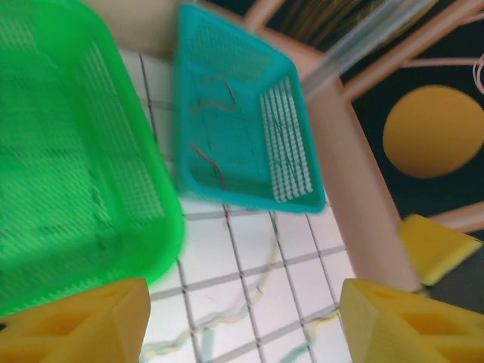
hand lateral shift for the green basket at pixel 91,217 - 7.4 inches left
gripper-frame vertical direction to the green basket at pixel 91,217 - down
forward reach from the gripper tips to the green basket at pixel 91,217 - 9.6 inches
